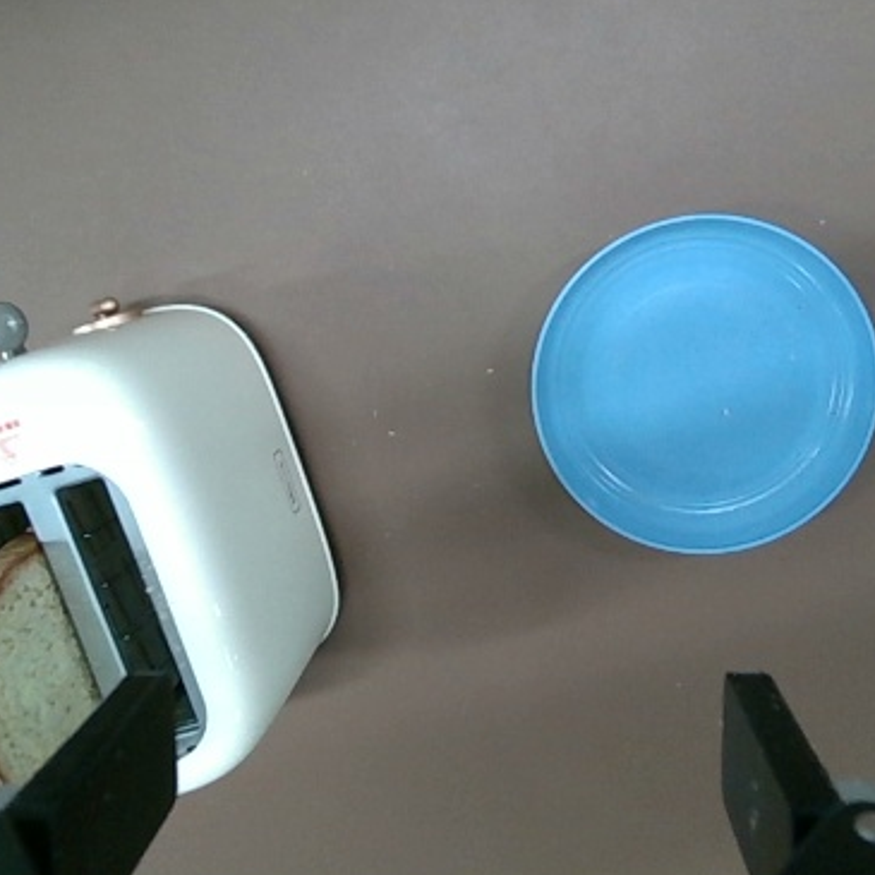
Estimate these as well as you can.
| the white toaster at (133, 444) L/R of the jaws | left |
| gripper centering move for the blue plate at (708, 355) | right: 4.9 inches, up: 0.8 inches |
| the slice at (5, 684) L/R of the jaws | left |
| the white toaster at (133, 444) depth along approach from the jaw tips | 9.9 inches |
| axial distance tip to the blue plate at (708, 355) | 15.2 inches |
| axial distance tip to the slice at (5, 684) | 8.4 inches |
